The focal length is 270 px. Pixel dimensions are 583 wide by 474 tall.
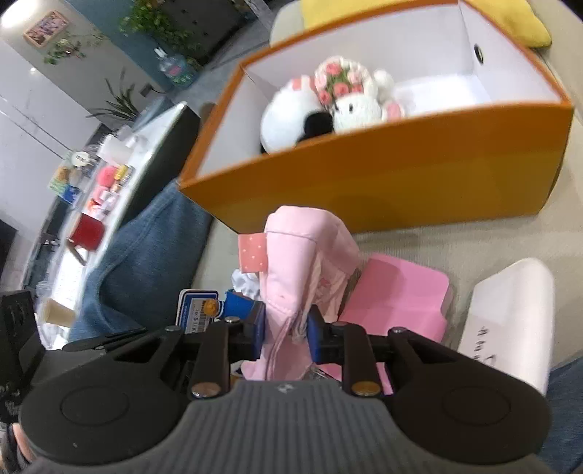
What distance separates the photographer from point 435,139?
13.3 centimetres

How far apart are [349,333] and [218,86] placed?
243.6cm

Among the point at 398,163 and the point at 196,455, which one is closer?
the point at 196,455

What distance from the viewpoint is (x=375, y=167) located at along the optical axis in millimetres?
170

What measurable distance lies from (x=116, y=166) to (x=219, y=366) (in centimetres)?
101.9

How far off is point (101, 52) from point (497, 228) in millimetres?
3165

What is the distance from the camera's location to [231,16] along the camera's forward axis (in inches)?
106.13

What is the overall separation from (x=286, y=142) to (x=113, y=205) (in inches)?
26.88

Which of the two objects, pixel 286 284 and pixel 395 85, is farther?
pixel 395 85

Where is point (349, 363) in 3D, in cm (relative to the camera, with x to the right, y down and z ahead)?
(1.7, 3.2, 6.9)

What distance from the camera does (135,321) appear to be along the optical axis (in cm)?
28.9

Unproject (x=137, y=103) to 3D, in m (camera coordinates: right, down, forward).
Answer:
(-1.545, -1.490, 2.232)

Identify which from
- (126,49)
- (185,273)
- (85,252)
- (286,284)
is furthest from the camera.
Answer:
(126,49)

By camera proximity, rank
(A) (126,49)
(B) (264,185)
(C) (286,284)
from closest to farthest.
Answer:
(C) (286,284), (B) (264,185), (A) (126,49)

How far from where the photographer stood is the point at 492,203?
17.3 cm

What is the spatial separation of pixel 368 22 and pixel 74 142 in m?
2.57

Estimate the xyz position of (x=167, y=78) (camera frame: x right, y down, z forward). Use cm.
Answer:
(-132.5, -186.4, 240.2)

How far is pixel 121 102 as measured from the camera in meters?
1.89

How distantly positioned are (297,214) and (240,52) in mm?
2859

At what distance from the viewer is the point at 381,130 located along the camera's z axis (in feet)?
0.46

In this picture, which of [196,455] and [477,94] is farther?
[477,94]

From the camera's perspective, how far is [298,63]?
0.29m

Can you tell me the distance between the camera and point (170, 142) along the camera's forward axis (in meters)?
0.78
